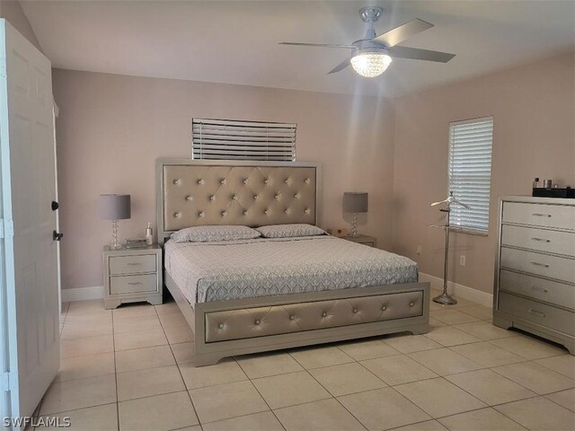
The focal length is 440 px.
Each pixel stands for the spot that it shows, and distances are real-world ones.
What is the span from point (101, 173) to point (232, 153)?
4.61ft

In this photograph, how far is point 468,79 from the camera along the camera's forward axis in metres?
4.65

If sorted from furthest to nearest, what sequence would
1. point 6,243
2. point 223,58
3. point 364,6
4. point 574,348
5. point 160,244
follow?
point 160,244, point 223,58, point 574,348, point 364,6, point 6,243

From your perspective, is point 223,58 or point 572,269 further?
point 223,58

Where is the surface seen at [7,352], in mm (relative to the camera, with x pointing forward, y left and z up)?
(2141, 1356, -664)

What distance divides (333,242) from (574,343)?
2.14m

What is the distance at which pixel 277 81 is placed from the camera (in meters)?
4.83

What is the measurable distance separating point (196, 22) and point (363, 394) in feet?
8.81

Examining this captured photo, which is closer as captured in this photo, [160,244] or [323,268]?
[323,268]

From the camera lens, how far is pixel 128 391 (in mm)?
2664

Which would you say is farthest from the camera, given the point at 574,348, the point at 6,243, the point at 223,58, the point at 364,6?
the point at 223,58

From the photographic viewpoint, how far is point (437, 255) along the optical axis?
17.0 feet

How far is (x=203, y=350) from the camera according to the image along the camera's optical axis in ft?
9.83

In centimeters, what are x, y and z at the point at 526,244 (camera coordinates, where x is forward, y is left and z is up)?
(359, -194, -24)

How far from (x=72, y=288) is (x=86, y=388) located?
2.15 m

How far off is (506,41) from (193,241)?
3.25 meters

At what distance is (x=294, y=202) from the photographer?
17.2 ft

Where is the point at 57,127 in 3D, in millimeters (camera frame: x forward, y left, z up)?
(4387, 2288, 879)

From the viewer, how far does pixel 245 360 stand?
312cm

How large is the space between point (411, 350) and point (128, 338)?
2224 mm

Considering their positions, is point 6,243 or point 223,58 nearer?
point 6,243

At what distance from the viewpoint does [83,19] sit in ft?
10.1

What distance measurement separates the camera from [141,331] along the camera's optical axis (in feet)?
12.2
